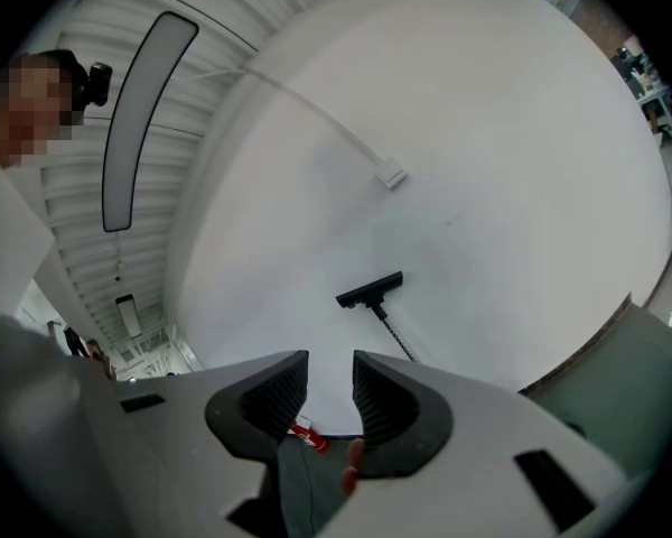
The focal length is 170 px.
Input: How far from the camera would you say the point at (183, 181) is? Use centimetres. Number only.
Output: 110.4
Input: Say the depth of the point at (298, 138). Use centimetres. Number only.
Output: 66.6
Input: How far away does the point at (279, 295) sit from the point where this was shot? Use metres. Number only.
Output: 0.904
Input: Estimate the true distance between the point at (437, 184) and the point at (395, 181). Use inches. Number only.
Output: 6.1
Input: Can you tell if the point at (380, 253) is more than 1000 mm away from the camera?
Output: no
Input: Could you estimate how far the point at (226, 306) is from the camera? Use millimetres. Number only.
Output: 1144
